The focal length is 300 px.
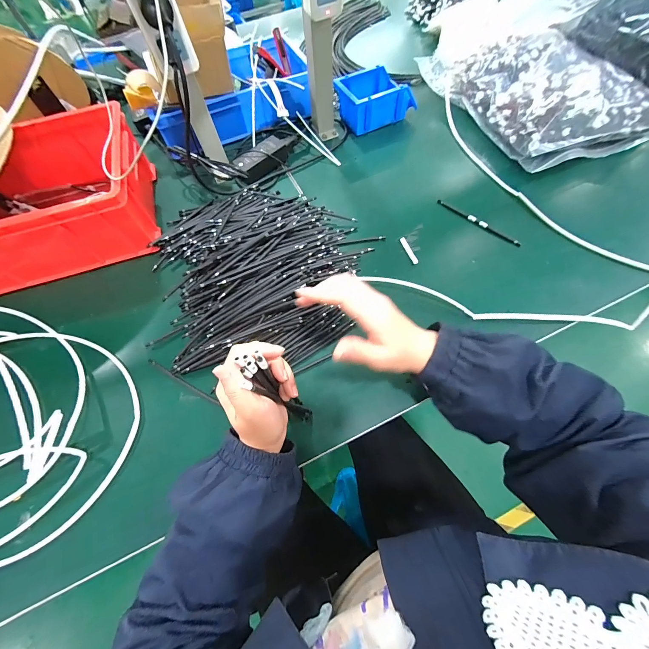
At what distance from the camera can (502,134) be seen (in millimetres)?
591

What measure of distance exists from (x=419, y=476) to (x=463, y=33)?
1024mm

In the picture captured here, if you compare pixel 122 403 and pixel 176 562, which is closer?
pixel 176 562

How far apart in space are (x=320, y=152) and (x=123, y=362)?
53.1 centimetres

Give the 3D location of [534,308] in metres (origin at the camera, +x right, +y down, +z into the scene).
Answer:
(0.374, -0.028, 0.536)

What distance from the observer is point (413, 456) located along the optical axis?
0.578 meters

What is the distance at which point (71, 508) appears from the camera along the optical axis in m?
0.363

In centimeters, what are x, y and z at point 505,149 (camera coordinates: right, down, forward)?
(35.6, -34.4, 59.0)

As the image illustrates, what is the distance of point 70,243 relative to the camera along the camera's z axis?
48.3cm

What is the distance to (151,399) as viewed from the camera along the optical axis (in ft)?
1.376

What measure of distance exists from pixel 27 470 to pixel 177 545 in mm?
261

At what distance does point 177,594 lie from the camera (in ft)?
0.870

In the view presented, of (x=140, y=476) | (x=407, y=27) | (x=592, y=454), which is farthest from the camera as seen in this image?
(x=407, y=27)

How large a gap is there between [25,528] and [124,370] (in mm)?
203

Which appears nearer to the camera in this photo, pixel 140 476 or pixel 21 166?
pixel 140 476

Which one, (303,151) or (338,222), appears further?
(303,151)

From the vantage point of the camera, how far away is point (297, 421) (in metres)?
0.394

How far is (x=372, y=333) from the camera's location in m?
0.286

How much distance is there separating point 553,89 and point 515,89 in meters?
0.064

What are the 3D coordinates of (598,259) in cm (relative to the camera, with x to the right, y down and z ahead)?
(43.7, -10.4, 48.0)

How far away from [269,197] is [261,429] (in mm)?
429

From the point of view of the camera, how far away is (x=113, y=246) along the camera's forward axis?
0.504 meters

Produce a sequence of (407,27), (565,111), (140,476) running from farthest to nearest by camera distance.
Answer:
(407,27) → (565,111) → (140,476)
